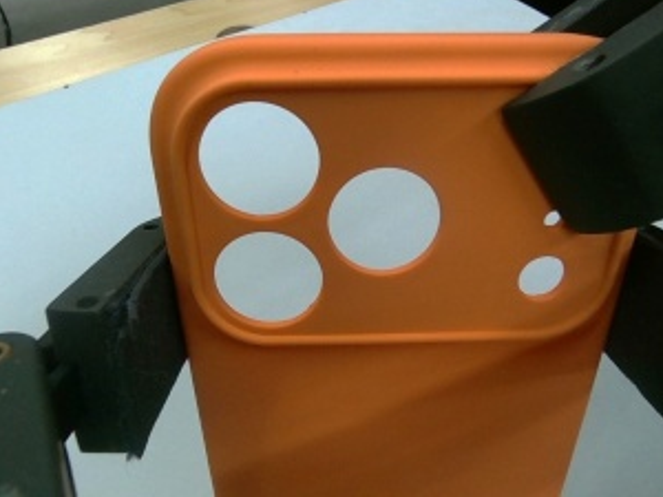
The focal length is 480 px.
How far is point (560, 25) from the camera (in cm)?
7.8
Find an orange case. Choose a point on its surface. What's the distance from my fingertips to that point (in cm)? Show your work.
Where the fingertips would meet: pixel (383, 240), depth ≈ 11.2 cm
Orange case: pixel (409, 392), depth ≈ 8.1 cm
Forward = object depth - fingertip depth = 8.1 - 11.2 = -3.1 cm
Right of the fingertips ≈ 0.2 cm
Down from the fingertips ≈ 2.5 cm
Distance = √(forward² + right² + down²) = √((-3.1)² + 0.2² + 2.5²) = 4.0 cm
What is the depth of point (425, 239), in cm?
26.6
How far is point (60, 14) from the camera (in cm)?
162.2
